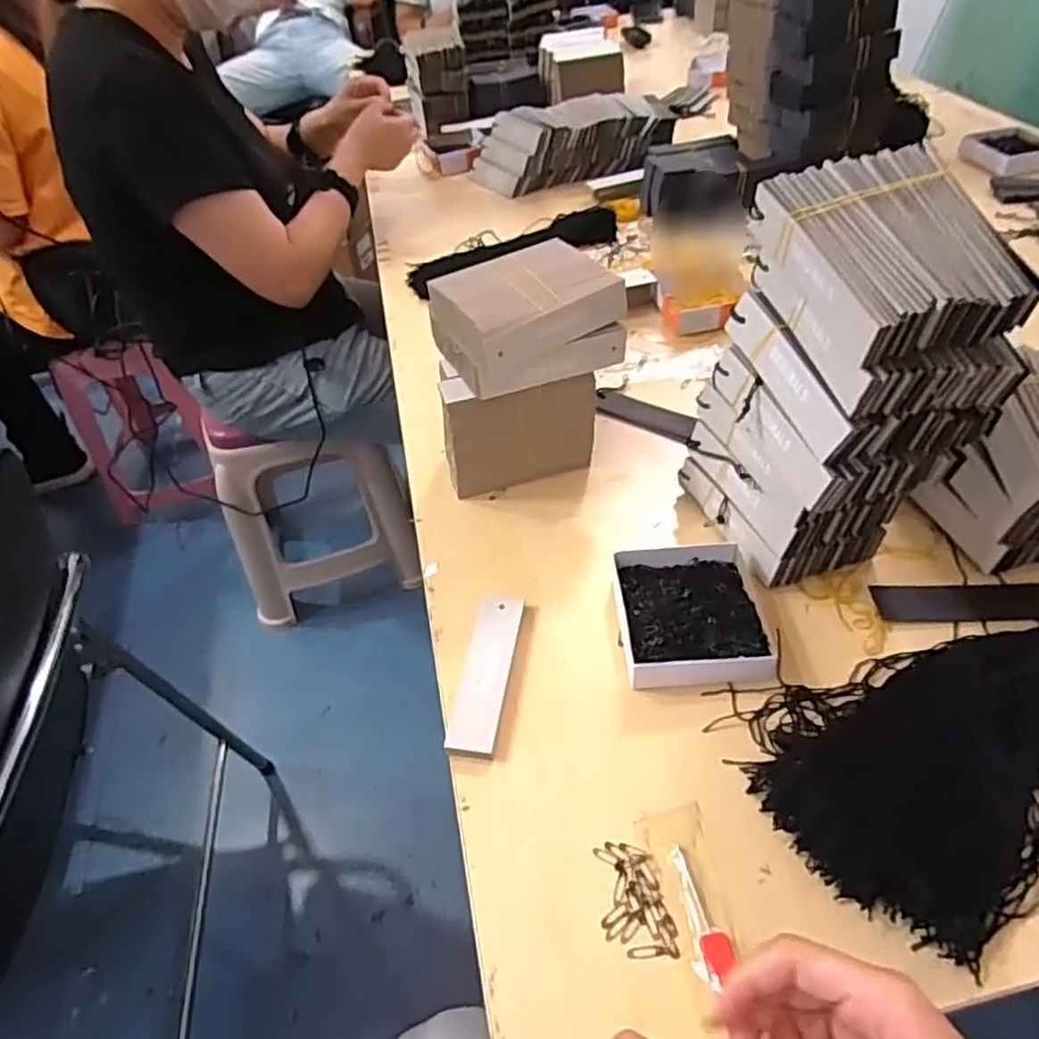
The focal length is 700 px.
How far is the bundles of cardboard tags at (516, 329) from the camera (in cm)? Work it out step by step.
Edge pixels: (434, 342), (625, 292)
Real size: about 16.2 cm
Size in the image = sqrt((625 - 434)^2 + (342 - 292)^2) = 197 px
Depth = focal length * real size / size in the image = 700 * 16.2 / 197 = 57.6 cm
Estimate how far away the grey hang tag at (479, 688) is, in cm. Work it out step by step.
Edge pixels: (500, 598), (467, 755)
Real size: about 11.2 cm
Size in the image = sqrt((500 - 467)^2 + (755 - 598)^2) = 160 px
Depth = focal length * real size / size in the image = 700 * 11.2 / 160 = 49.0 cm
